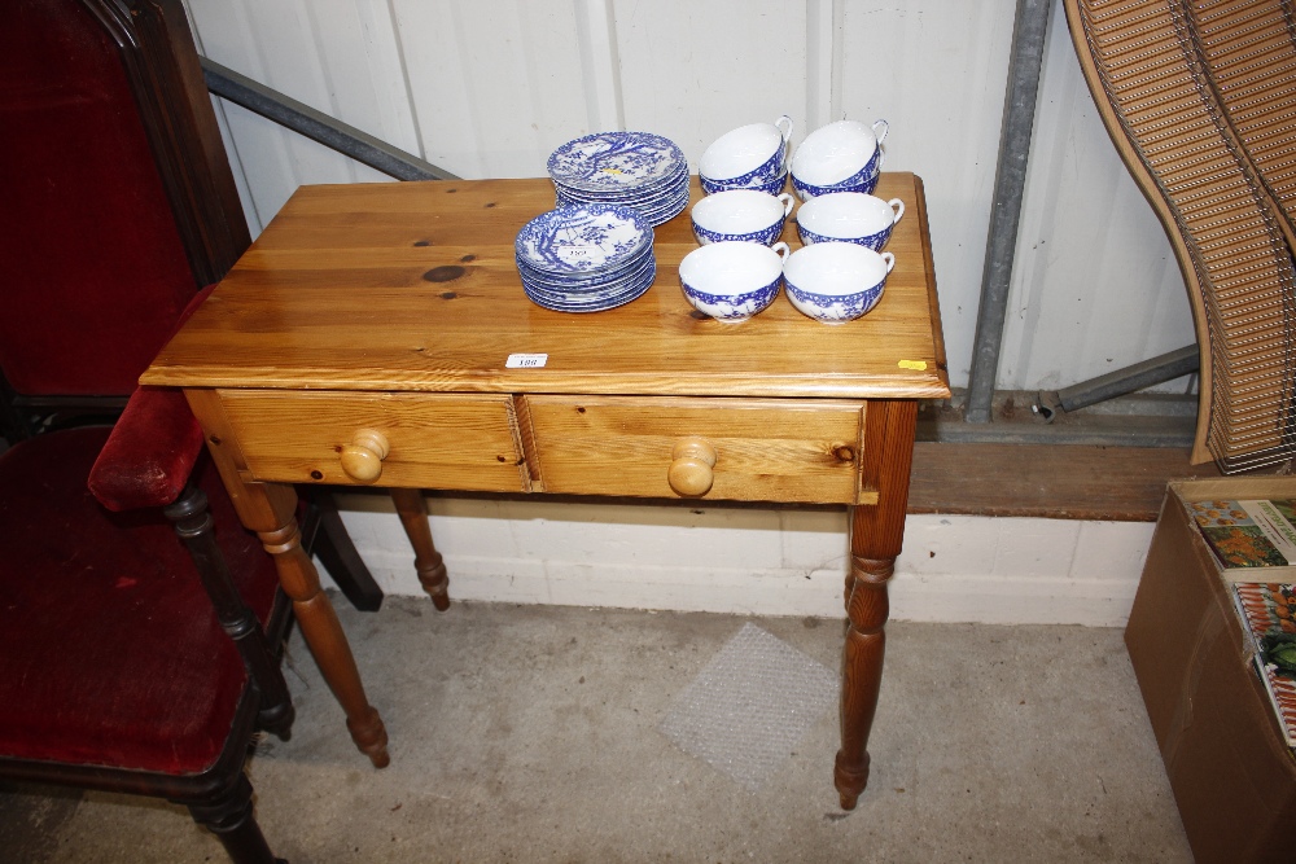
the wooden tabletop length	0.79 m
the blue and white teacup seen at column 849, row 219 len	0.12 m
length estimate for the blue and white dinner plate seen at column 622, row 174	0.17 m
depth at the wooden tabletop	1.46 m
